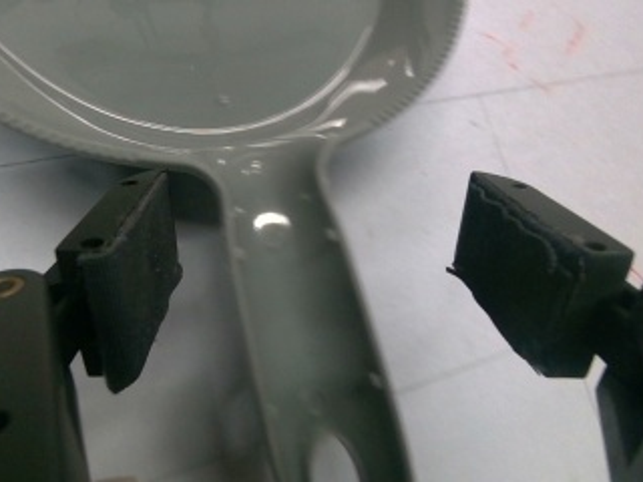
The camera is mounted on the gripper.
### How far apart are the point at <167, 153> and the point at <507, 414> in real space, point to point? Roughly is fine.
Straight line: 132 mm.

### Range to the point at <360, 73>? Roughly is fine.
The camera is 153 mm from the point at <360, 73>.

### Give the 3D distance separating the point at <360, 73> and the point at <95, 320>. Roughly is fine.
~120 mm

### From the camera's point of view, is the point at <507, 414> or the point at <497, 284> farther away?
I'd go with the point at <507, 414>.

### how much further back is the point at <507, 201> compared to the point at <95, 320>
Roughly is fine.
22 mm farther.

